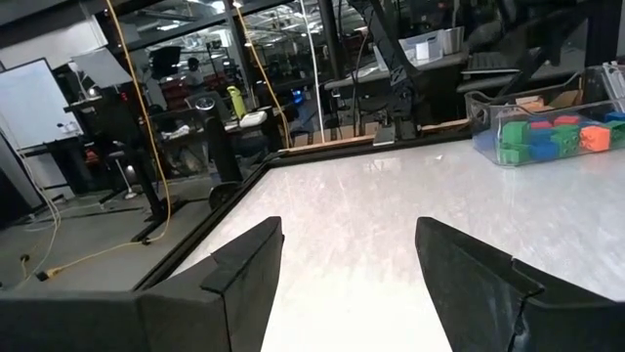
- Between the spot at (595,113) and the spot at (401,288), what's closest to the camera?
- the spot at (401,288)
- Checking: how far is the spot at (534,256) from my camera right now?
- 0.33 meters
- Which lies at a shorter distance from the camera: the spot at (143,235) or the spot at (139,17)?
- the spot at (143,235)
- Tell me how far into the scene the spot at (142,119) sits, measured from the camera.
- 2.42 meters
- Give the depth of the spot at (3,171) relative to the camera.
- 3.41 meters
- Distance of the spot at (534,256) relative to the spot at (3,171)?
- 4.76 meters
